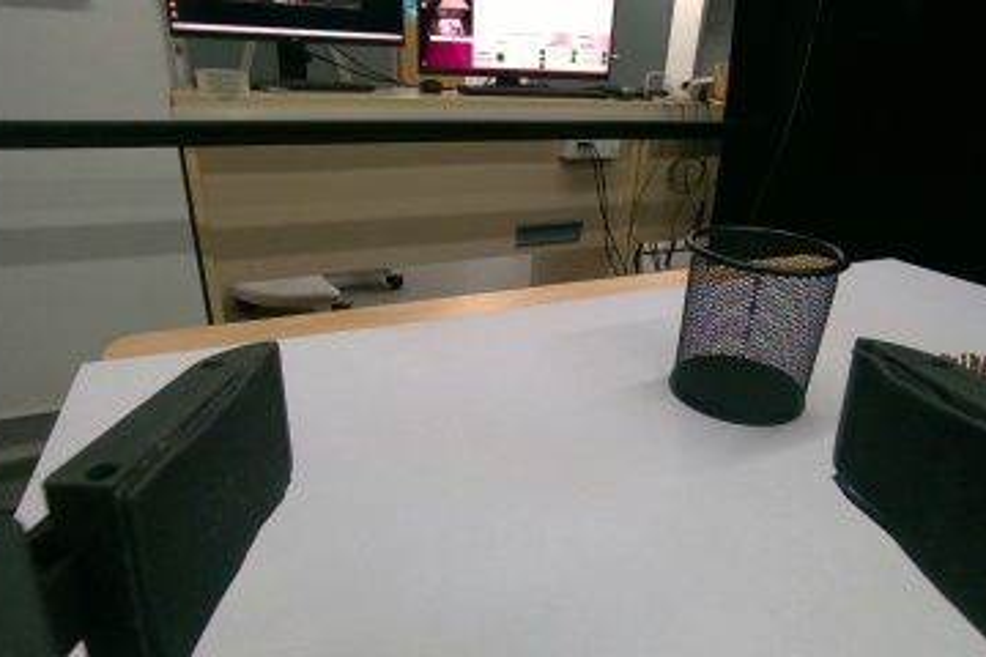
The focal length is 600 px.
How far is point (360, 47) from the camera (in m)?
1.829
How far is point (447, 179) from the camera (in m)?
1.519
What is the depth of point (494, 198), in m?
1.592
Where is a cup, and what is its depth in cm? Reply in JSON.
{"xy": [762, 269], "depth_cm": 31.0}
